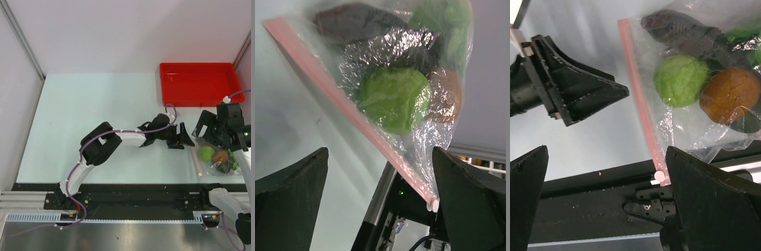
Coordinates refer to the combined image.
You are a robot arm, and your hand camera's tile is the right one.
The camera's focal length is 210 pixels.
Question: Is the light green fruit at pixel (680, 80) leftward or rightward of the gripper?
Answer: Right.

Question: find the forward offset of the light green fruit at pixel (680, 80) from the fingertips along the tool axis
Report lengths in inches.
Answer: About 5.2 inches.

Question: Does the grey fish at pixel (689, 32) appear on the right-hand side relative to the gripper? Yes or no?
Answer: Yes.

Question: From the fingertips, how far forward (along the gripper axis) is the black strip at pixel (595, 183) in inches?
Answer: About 3.9 inches.

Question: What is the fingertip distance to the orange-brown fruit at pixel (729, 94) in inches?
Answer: About 6.7 inches.

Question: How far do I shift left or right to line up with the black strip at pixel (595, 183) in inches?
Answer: Left by 1.0 inches.

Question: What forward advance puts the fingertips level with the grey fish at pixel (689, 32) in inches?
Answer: About 7.1 inches.

